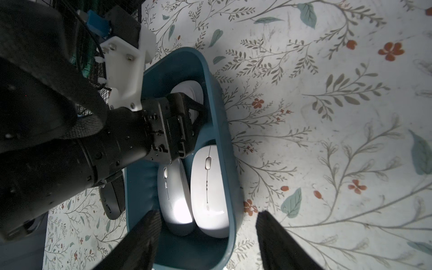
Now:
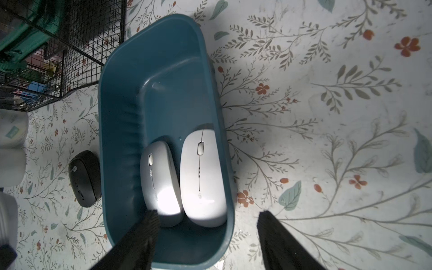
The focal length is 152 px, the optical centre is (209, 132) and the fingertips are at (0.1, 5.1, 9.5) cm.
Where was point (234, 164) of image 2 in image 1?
[238, 175]
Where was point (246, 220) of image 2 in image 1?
[251, 229]
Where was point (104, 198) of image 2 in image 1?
[127, 210]
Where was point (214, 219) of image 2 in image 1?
[221, 229]
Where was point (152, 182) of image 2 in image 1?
[167, 193]
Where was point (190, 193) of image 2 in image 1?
[199, 205]
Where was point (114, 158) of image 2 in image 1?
[136, 170]
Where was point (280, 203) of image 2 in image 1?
[282, 211]
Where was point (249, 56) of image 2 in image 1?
[244, 75]
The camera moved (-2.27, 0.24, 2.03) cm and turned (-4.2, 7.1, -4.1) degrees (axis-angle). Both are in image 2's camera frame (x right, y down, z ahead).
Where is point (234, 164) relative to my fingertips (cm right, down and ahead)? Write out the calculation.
In image 1: (238, 175)
Lens distortion: small
Corrected for the turn = (238, 175) rotated by (4.2, -7.1, 4.1) degrees = (216, 164)
Disparity in x = 216 − 234 = -18 px
Pixels from centre = 216 − 209 = 7 px
Depth = (focal length × move right − pixels from centre × move ahead) / disparity = (152 × (-2.27) − 7 × 2.03) / (-18) = (-345.04 − 14.21) / (-18) = -359.25 / (-18) = 20.0 cm
Right of the camera ≈ 3.3 cm
Down from the camera ≈ 4.0 cm
Offset = (right, down, depth) − fingertips = (3.3, 4.0, 20.0) − (0.1, 5.1, 9.5) = (3.2, -1.1, 10.5) cm
Is that point where the fingertips would close? no
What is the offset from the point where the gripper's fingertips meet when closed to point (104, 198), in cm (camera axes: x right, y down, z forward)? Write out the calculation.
In image 1: (127, 210)
Lens distortion: small
Corrected for the turn = (127, 210) rotated by (4.2, -7.1, 4.1) degrees = (99, 195)
Disparity in x = 99 − 104 = -5 px, too small to triangulate
Estimated depth ≈ 18.7 cm
Right of the camera ≈ -12.9 cm
Down from the camera ≈ 7.7 cm
Offset = (right, down, depth) − fingertips = (-12.9, 7.7, 18.7) − (0.1, 5.1, 9.5) = (-13.0, 2.6, 9.2) cm
Is that point where the fingertips would close? no
